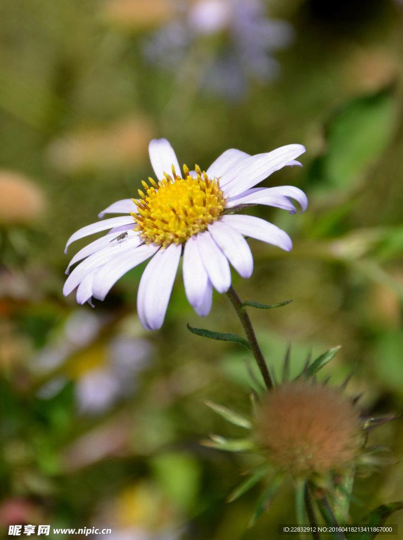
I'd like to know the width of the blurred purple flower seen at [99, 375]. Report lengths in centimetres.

3 cm.

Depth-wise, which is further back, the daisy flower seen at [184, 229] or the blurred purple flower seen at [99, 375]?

The blurred purple flower.

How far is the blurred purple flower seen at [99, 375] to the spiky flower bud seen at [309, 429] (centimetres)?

13 cm.

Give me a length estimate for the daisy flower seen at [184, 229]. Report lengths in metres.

0.04 m.

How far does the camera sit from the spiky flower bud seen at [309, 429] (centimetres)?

12 cm.

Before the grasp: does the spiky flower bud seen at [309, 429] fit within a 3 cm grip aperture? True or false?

True.

